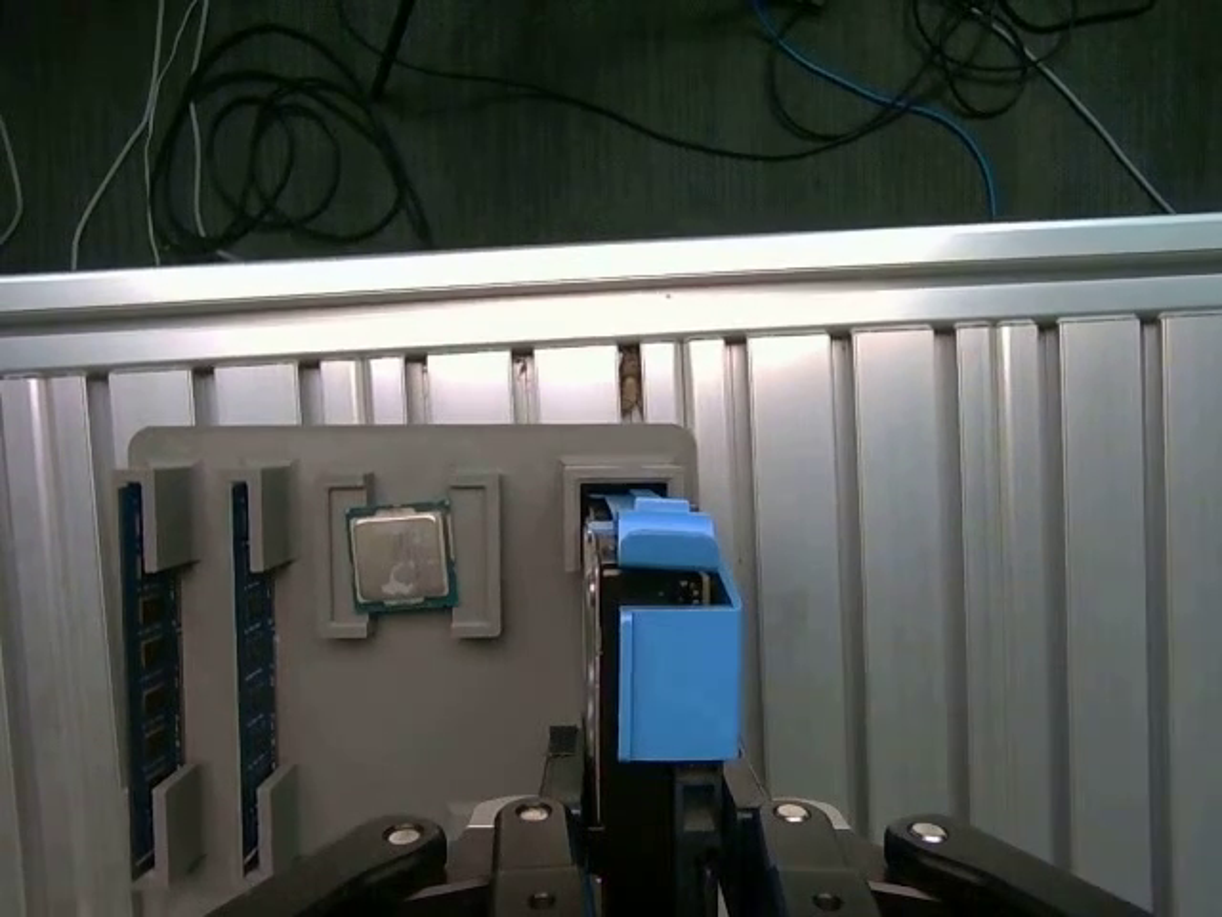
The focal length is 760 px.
Along the viewing direction, how far away is the square silver processor chip @ (x=401, y=545) (cm)?
~26.3 cm.

Tell me if the square silver processor chip @ (x=401, y=545) is wider than 1.8 cm. (yes/no)
Yes.

